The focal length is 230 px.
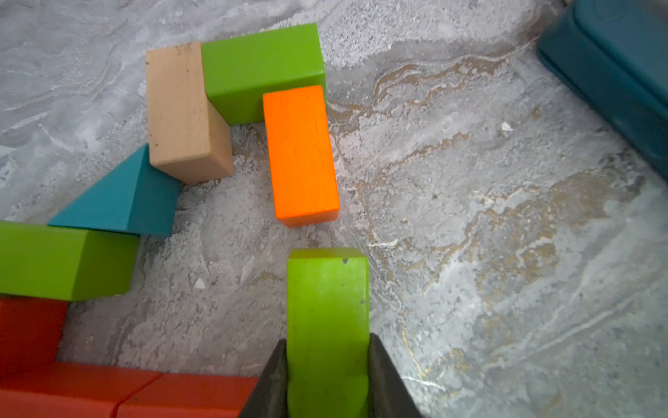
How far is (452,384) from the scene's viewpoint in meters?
0.12

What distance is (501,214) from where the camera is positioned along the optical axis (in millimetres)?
133

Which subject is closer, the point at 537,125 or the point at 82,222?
the point at 82,222

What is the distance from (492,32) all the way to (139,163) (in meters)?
0.22

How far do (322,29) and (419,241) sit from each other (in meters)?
0.14

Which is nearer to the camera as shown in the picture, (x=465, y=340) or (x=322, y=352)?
(x=322, y=352)

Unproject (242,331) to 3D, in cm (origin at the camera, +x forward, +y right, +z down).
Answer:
(12.4, -4.5, 5.8)

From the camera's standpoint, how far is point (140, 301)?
0.13 metres

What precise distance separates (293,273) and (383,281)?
0.203 feet

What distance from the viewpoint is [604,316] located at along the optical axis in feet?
0.41

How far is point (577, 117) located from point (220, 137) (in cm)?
21.0

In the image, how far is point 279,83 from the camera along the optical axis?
11.6 centimetres

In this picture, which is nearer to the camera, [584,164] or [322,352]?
[322,352]

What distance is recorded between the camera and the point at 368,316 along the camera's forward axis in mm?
85

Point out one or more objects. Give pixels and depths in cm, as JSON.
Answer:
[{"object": "green block", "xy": [327, 300], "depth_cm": 8.4}, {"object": "marble tabletop", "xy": [507, 216], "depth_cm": 13.3}, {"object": "orange brick", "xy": [301, 152], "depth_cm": 10.9}, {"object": "tan brick", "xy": [181, 112], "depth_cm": 11.2}, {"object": "teal wedge", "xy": [122, 206], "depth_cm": 10.6}]

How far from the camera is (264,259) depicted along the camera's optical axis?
130 mm

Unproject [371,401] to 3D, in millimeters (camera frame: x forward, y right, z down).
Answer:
(83, 15, 62)

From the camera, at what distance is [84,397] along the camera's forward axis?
0.321 feet
